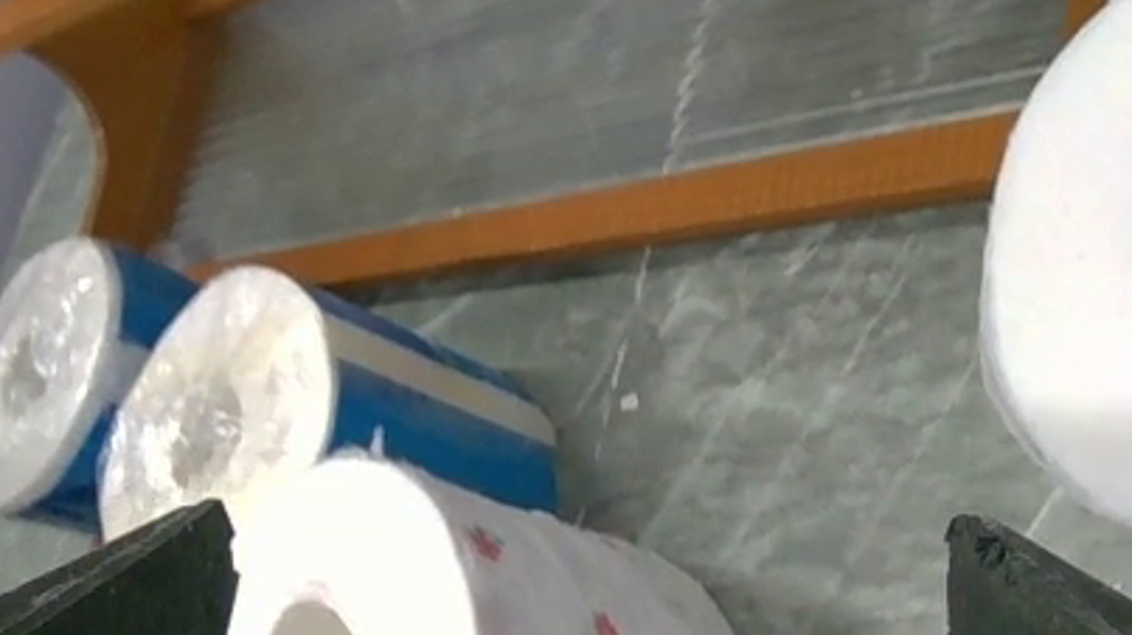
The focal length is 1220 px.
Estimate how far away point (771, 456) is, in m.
0.364
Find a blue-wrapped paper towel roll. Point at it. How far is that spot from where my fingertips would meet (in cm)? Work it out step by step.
Where the fingertips would meet: pixel (579, 535), depth: about 14.9 cm
Blue-wrapped paper towel roll: pixel (85, 304), depth: about 43.4 cm
Ahead = object depth - fingertip depth = 43.4 - 14.9 = 28.5 cm
Right of the fingertips: about -18.7 cm
Down from the fingertips: about -4.6 cm
Straight-line distance = sqrt(ahead^2 + right^2 + down^2) = sqrt(28.5^2 + (-18.7)^2 + (-4.6)^2) = 34.4 cm
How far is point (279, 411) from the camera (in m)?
0.343
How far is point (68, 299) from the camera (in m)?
0.443
